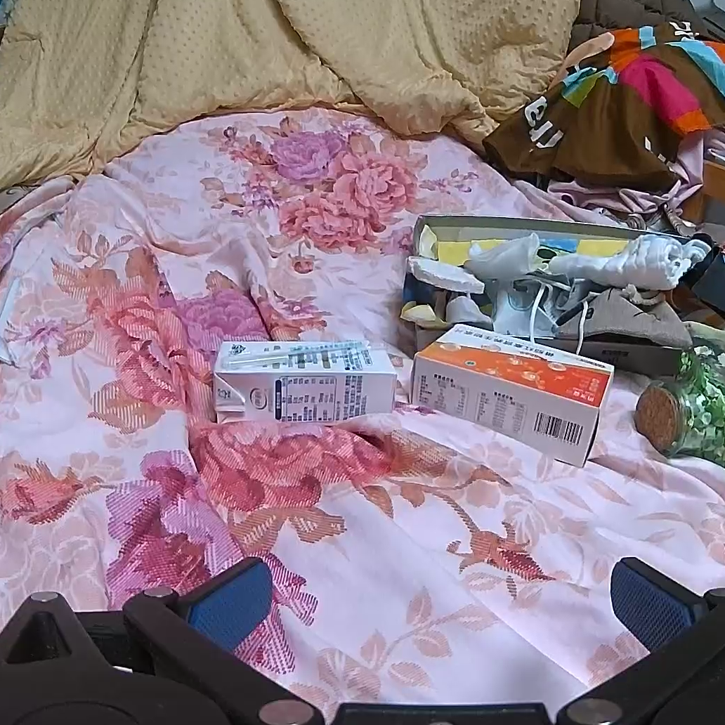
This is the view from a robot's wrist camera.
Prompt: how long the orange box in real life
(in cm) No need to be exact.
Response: 13

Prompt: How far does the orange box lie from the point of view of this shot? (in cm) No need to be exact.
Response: 33

